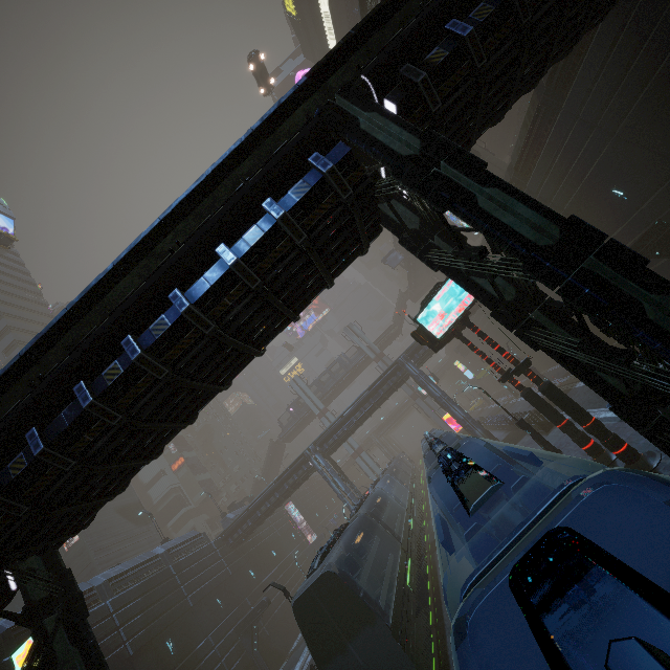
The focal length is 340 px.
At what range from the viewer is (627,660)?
0.96 meters

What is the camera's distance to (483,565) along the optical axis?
3336 millimetres

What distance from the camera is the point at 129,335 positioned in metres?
6.79

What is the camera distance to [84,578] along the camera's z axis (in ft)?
114

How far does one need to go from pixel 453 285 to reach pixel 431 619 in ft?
54.4

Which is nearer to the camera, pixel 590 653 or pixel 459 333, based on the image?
pixel 590 653

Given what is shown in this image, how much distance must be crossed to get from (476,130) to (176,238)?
7.73m

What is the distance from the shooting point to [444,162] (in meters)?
6.21

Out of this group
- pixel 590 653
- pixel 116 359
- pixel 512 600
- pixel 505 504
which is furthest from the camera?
pixel 505 504

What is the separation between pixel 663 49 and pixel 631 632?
64.9ft

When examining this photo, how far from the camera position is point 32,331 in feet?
163

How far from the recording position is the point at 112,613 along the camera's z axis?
22062mm

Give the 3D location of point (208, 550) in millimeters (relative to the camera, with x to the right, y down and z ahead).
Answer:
(-12179, 20771, 32344)

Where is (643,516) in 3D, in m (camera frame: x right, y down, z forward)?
(2.54, 1.50, 2.76)

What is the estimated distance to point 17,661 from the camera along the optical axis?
28.2ft

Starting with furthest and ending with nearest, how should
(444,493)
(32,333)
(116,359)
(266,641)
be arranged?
1. (32,333)
2. (266,641)
3. (444,493)
4. (116,359)

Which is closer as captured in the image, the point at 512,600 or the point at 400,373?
the point at 512,600

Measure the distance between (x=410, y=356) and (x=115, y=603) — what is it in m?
30.4

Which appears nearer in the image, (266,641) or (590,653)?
(590,653)

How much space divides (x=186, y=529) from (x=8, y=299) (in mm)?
48214

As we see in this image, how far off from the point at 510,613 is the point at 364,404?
33063 mm

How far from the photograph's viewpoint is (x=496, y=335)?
4666cm

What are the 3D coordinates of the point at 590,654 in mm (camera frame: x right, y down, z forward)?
(900, 1124, 1178)
